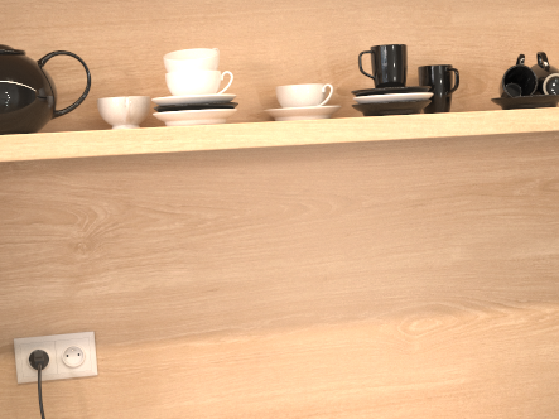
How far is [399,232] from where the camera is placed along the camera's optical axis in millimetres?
2223

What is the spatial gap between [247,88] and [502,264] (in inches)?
24.9

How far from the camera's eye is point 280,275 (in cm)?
217

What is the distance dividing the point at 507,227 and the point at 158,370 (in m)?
0.76

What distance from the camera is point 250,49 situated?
2137mm

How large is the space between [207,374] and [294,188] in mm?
395

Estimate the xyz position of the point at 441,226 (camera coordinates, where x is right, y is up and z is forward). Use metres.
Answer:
(0.32, -0.03, 2.24)

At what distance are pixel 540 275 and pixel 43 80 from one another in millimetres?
1079

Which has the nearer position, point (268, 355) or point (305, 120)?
point (305, 120)

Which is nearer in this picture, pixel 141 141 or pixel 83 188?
pixel 141 141

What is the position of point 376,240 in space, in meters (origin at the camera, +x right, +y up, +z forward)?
(0.19, -0.06, 2.21)

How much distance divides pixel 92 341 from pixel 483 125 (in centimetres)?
82

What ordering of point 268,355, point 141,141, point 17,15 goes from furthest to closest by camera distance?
1. point 268,355
2. point 17,15
3. point 141,141

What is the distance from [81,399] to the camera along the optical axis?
2.09m

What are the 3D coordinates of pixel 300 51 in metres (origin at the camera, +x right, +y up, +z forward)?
(0.04, 0.30, 2.16)

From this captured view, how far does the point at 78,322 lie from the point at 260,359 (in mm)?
356

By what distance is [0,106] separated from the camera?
1806 mm

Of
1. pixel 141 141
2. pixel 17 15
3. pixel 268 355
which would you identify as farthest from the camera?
pixel 268 355

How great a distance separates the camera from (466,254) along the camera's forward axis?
2.26 m

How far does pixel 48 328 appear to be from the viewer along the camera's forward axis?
207cm

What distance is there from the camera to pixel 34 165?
80.9 inches

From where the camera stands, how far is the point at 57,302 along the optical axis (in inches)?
81.7

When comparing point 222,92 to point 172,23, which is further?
point 172,23
